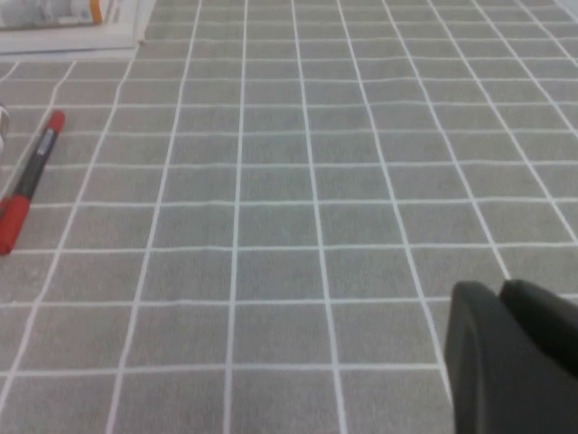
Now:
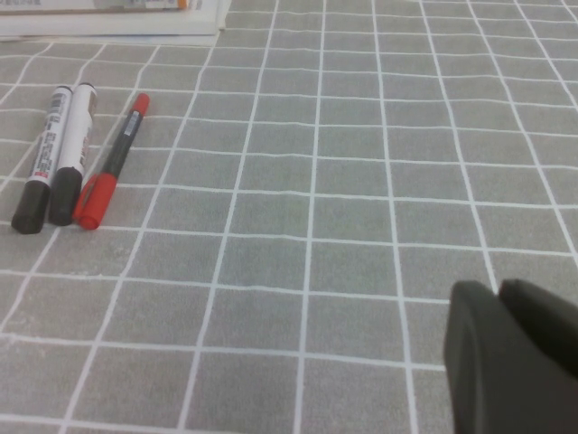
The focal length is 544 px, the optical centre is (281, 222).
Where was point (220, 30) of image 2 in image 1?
[139, 42]
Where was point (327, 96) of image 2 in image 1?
[250, 104]
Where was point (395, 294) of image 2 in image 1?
[321, 297]
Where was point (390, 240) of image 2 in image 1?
[316, 244]
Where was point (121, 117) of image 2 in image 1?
[35, 136]
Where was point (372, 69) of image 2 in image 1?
[294, 76]
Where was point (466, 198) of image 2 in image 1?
[388, 197]
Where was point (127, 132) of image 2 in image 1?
[41, 151]
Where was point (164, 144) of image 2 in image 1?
[81, 161]
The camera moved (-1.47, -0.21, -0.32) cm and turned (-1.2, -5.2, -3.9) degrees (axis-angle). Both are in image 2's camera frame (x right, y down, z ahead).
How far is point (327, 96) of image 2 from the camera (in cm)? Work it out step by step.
Match in image 1: (250, 104)
Lens distortion: small
Without the rotation = (250, 104) rotated by (1.2, 5.2, 3.9) degrees = (308, 92)
Parallax in x = 308 - 327 = -19 px
Pixels from centre = 308 - 281 = 27 px
Depth = (focal length * move right - pixels from centre * move ahead) / parallax = (544 * (-1.47) - 27 * (-0.32)) / (-19) = (-799.68 - (-8.64)) / (-19) = -791.04 / (-19) = 41.6 cm
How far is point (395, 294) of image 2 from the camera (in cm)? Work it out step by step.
Match in image 1: (321, 297)
Lens distortion: small
Without the rotation = (321, 297) rotated by (1.2, 5.2, 3.9) degrees = (366, 290)
Parallax in x = 366 - 395 = -29 px
Pixels from centre = 366 - 281 = 85 px
Depth = (focal length * move right - pixels from centre * move ahead) / parallax = (544 * (-1.47) - 85 * (-0.32)) / (-29) = (-799.68 - (-27.2)) / (-29) = -772.48 / (-29) = 26.6 cm
